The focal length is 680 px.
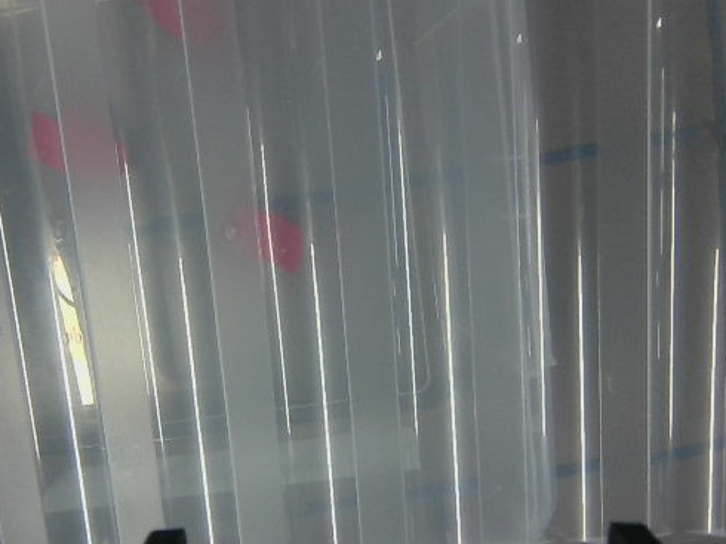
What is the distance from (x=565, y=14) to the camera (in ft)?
1.585

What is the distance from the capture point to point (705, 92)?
49.3 cm

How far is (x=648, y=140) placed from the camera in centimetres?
49.8

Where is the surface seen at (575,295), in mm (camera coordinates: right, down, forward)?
(159, 18, 515)

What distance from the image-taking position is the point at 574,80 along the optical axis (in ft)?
1.611

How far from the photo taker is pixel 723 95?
0.494 metres

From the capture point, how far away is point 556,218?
50.6 cm

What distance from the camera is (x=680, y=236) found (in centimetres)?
50.9

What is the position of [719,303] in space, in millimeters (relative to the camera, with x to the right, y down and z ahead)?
(267, 23, 518)

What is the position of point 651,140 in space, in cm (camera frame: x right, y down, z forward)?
(20.7, -9.5, 49.8)

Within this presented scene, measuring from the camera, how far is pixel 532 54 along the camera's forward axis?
48.8 cm

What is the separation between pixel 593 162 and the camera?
0.500 metres
